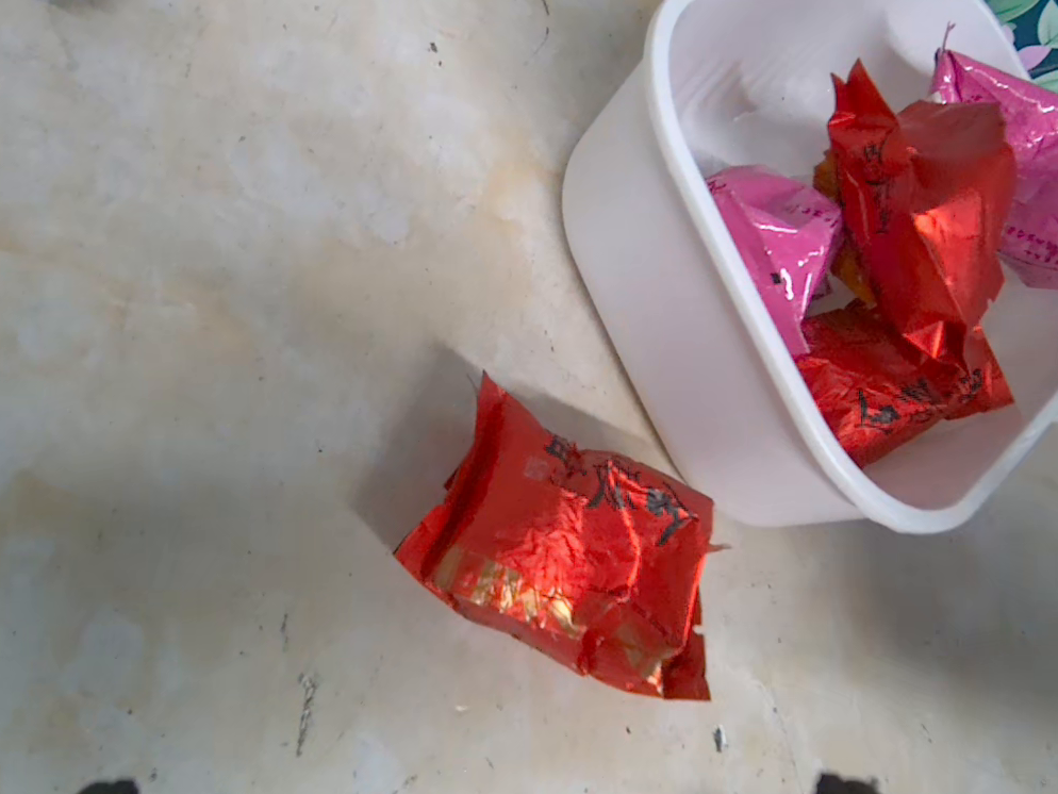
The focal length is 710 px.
[request] Give your best guess for how wide the red packet located at (561, 544) is. (Unit: cm)
[reply] Close to 7.0 centimeters.
